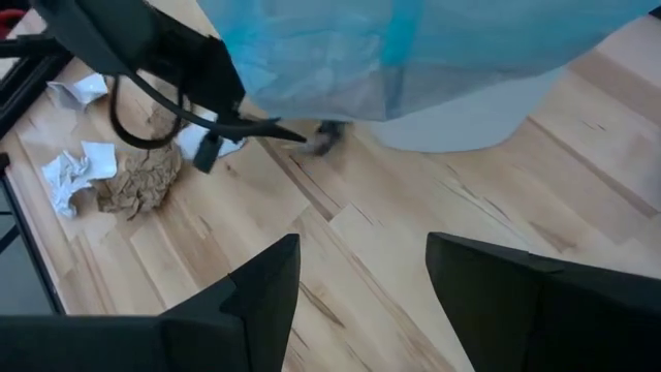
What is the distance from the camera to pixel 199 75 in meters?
0.31

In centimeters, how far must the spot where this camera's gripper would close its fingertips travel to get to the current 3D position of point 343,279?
25.2

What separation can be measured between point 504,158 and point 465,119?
5.6cm

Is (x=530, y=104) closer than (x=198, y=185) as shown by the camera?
Yes

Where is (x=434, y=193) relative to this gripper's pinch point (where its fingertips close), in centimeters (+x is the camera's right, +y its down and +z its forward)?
(9.4, -1.3, 22.9)

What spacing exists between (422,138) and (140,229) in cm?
38.1

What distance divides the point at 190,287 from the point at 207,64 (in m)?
0.26

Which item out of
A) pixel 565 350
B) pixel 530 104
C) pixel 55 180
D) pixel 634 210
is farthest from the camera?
pixel 55 180

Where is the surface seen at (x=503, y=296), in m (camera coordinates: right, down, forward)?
(0.033, 0.021, 0.064)

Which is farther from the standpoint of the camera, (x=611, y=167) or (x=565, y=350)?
(x=611, y=167)

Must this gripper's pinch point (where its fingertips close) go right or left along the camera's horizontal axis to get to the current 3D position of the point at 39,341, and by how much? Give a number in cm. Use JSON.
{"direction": "left", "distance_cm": 4.3}

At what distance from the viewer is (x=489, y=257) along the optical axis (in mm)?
79

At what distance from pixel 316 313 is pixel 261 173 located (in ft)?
0.57

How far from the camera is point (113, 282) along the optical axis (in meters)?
0.44

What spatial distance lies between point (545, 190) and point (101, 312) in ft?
1.79

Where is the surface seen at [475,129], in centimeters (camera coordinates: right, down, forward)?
(14.6, -5.9, 33.8)

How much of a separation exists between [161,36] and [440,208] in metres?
0.29

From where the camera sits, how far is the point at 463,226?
0.32 m

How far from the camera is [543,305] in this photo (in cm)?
6.0

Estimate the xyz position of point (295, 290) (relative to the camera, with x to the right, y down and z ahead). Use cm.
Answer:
(-1.1, 3.0, 9.8)

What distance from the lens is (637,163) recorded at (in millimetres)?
290

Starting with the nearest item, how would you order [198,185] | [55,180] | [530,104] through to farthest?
[530,104] < [198,185] < [55,180]

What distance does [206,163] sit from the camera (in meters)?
0.34

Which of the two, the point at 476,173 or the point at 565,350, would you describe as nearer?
the point at 565,350

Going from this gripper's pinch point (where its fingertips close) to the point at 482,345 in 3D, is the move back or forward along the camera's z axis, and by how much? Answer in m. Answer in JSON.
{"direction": "back", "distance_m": 0.036}

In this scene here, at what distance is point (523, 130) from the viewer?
32.4cm

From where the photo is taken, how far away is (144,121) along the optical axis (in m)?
0.48
